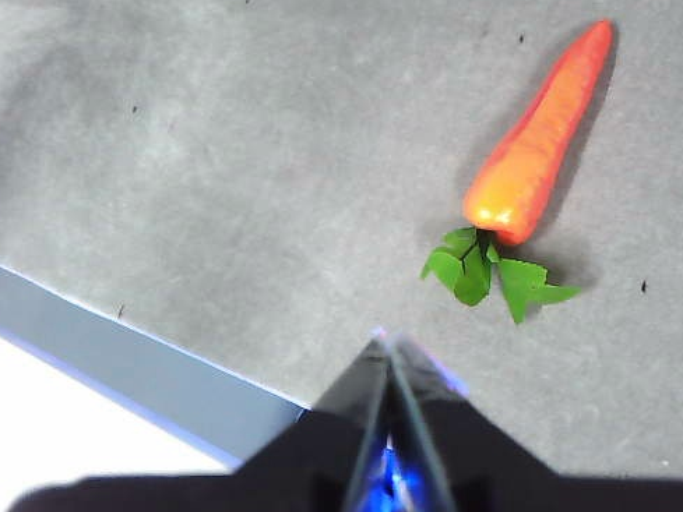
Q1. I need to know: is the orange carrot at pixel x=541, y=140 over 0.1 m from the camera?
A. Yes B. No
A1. A.

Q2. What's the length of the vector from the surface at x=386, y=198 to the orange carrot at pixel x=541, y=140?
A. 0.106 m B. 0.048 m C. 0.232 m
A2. A.

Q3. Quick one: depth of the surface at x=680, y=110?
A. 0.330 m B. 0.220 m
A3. A.

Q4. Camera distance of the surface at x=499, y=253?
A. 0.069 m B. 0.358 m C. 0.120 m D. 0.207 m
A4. B.

